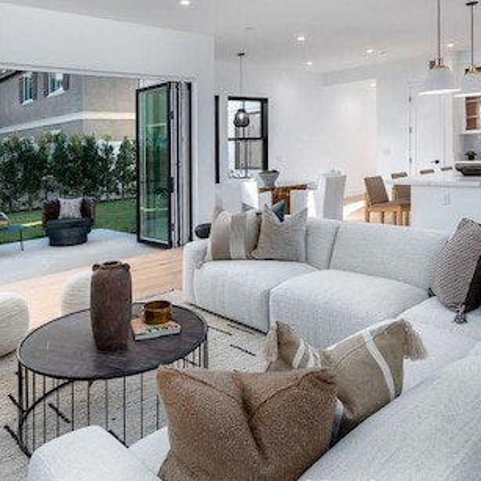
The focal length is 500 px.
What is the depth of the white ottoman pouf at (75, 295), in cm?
359.0
